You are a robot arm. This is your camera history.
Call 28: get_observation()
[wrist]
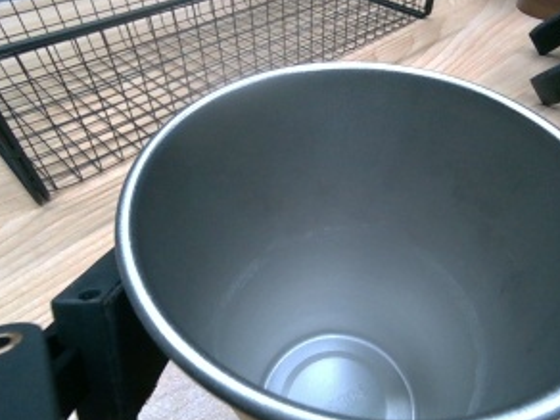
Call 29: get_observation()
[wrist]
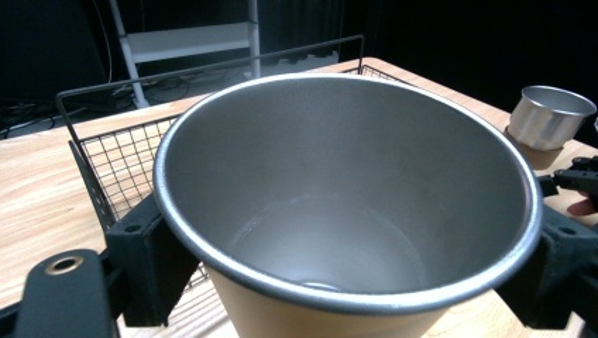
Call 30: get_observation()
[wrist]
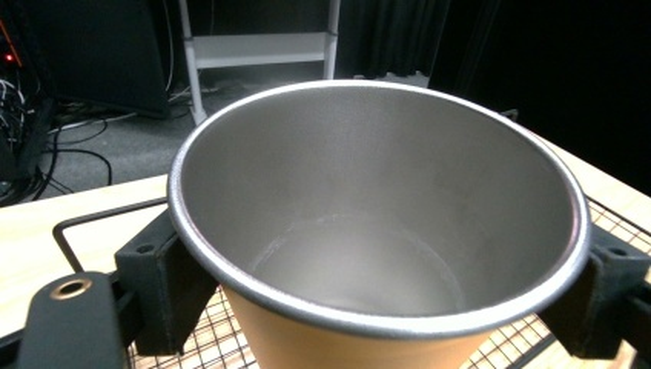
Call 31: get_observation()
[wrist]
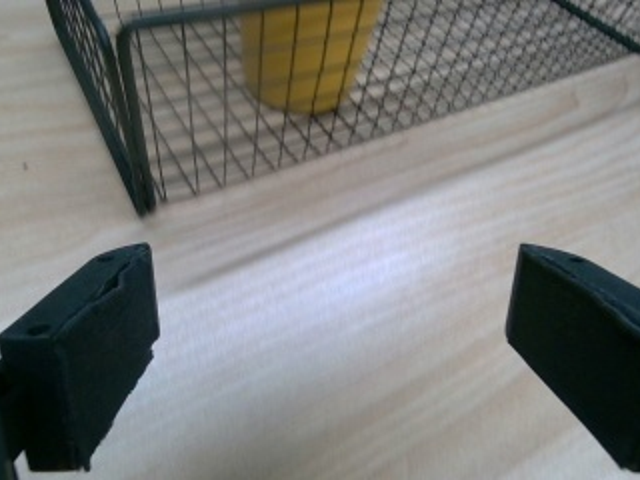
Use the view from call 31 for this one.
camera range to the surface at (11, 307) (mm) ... 141
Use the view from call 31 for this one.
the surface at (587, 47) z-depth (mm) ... 324
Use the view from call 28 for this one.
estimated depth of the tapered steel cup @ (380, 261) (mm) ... 120
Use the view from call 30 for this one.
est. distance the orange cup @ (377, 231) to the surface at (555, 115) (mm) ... 1410
